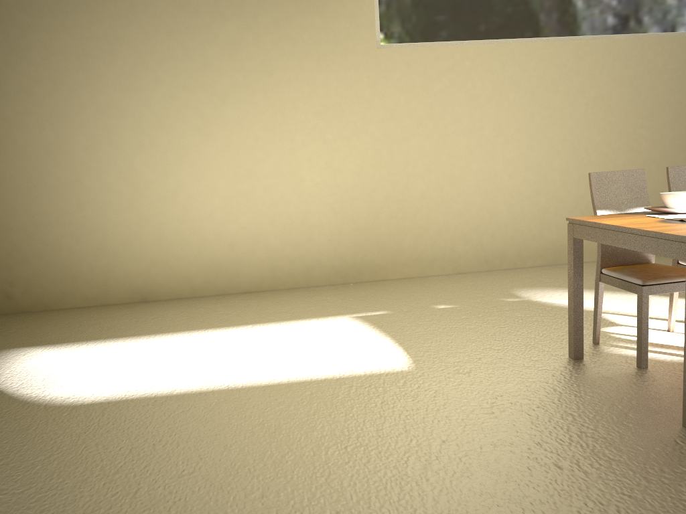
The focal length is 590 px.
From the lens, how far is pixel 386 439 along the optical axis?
2501 mm

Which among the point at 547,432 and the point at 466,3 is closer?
the point at 547,432

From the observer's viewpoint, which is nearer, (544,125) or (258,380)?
(258,380)

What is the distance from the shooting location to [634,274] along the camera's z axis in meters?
3.16

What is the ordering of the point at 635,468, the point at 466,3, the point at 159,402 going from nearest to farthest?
the point at 635,468
the point at 159,402
the point at 466,3

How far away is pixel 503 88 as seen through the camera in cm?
575

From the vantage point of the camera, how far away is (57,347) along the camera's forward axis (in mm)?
4237

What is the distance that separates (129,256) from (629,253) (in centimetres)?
419

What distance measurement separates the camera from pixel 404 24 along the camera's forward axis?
565cm

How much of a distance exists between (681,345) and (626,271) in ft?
2.02

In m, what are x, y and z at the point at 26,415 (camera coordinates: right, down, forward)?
(-1.61, 0.81, 3.02)

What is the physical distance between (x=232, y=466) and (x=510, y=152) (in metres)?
4.48

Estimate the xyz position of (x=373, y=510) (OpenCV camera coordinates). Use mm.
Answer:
(102, 852, 1991)

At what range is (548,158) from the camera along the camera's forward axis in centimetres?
591

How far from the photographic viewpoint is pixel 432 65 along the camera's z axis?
5.63 meters

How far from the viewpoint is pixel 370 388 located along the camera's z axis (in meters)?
3.08

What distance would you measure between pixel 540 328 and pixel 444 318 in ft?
2.28

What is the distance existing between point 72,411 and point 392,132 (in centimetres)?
378

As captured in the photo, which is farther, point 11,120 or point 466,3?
point 466,3

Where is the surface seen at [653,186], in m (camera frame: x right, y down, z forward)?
(3.19, -0.73, 6.10)

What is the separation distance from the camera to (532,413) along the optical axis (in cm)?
266

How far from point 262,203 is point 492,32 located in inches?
110

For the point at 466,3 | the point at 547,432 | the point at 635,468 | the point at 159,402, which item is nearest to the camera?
the point at 635,468
